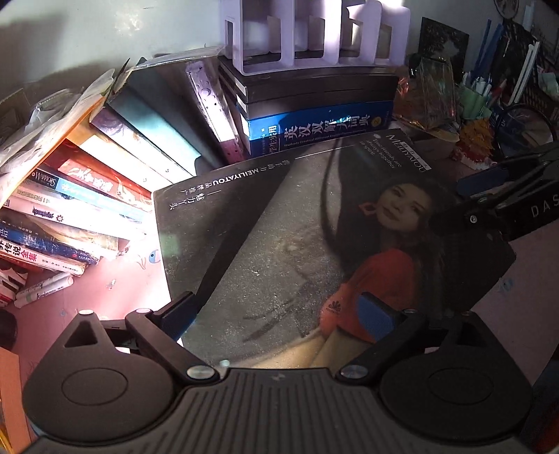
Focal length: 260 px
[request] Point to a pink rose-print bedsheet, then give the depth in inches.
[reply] Pink rose-print bedsheet not found.
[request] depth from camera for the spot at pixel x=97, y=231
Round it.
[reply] 10 in.
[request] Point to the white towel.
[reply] Not found.
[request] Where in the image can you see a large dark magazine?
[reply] x=280, y=244
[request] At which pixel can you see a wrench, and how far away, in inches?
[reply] No wrench visible.
